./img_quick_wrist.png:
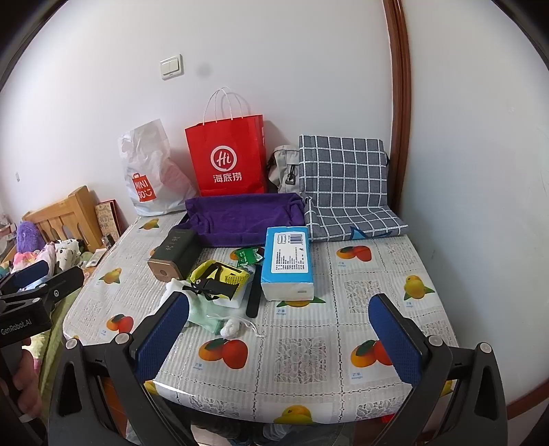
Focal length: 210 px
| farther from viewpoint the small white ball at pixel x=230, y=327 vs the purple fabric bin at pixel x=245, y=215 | the purple fabric bin |
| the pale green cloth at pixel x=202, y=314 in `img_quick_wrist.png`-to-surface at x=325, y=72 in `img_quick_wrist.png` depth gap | 21cm |
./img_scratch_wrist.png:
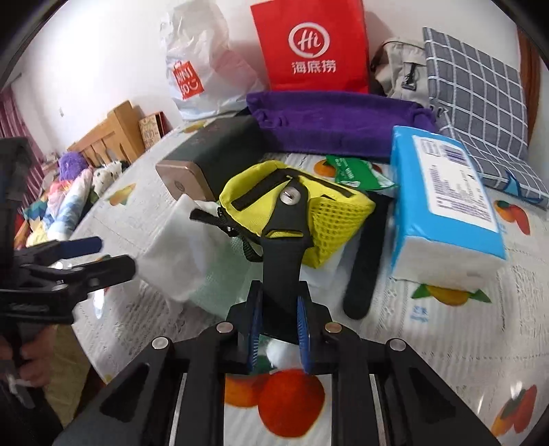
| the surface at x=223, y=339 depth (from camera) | 7cm |
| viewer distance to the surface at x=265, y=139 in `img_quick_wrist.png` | 69cm |
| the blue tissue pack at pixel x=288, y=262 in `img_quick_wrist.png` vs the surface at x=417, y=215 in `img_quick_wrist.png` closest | the blue tissue pack at pixel x=288, y=262 in `img_quick_wrist.png` |
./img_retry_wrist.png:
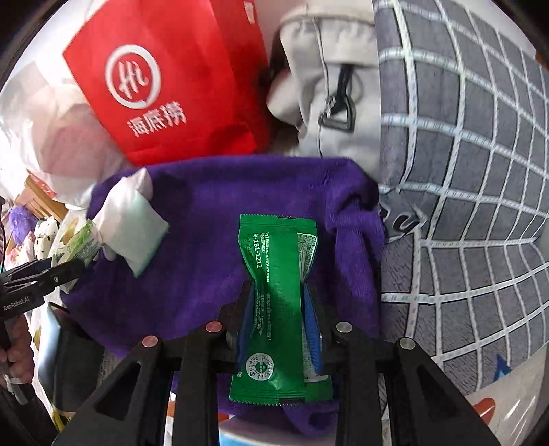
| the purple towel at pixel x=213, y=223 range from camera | 20cm |
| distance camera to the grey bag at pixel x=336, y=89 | 15cm |
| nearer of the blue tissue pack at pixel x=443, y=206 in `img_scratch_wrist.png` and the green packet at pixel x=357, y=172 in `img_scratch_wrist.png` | the blue tissue pack |
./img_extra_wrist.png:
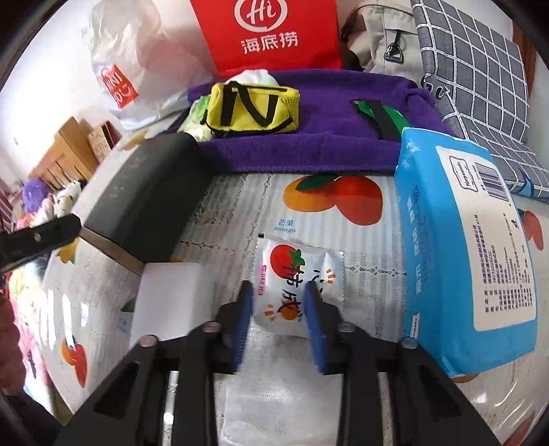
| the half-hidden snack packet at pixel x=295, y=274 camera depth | 12cm |
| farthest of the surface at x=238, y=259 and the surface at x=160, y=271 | the surface at x=238, y=259 |
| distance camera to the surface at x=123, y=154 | 31cm |
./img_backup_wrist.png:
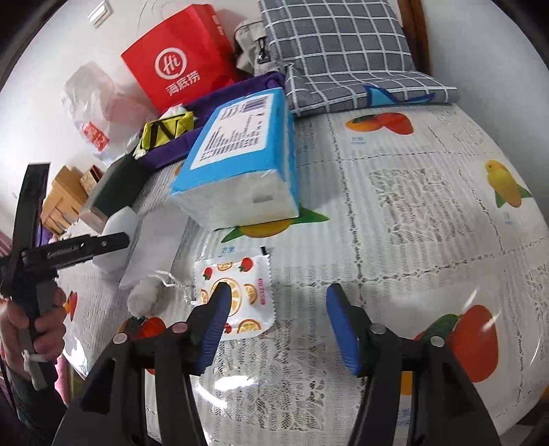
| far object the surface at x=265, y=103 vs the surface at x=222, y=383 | the surface at x=265, y=103 |
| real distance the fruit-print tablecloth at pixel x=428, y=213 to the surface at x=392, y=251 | 5cm |
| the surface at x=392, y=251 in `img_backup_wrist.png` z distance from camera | 13cm |
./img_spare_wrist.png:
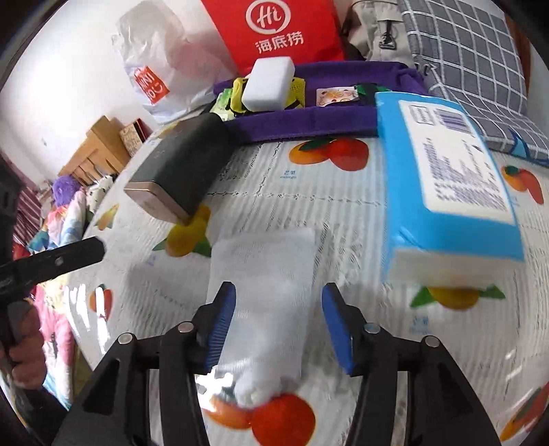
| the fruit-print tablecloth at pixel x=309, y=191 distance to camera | 18cm |
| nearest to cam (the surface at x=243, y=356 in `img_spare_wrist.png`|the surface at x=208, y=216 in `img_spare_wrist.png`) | the surface at x=243, y=356 in `img_spare_wrist.png` |
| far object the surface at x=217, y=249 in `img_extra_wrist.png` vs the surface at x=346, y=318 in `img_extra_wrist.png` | the surface at x=217, y=249 in `img_extra_wrist.png` |
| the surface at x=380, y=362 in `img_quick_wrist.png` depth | 26cm |
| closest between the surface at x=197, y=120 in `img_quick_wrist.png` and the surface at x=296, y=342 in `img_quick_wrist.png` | the surface at x=296, y=342 in `img_quick_wrist.png` |
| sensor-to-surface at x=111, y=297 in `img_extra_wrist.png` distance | 16cm |
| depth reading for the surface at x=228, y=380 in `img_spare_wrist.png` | 12cm |
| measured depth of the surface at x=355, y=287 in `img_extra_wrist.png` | 13cm |
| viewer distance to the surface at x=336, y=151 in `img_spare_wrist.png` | 20cm |
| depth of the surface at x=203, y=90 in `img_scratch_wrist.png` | 38cm |
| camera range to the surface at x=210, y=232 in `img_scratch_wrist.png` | 16cm |
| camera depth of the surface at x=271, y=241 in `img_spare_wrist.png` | 17cm |
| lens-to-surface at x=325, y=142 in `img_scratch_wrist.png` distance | 24cm |
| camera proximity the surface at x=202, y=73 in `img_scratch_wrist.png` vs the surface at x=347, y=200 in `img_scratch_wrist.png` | the surface at x=347, y=200 in `img_scratch_wrist.png` |
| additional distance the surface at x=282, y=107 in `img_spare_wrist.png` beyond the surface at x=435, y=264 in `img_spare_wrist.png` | 14cm |
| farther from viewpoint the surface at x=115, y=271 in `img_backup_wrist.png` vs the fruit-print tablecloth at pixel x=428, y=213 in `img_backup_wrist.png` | the surface at x=115, y=271 in `img_backup_wrist.png` |
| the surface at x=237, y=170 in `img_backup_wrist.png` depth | 13cm |
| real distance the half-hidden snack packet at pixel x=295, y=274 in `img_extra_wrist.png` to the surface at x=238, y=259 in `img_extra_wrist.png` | 6cm |
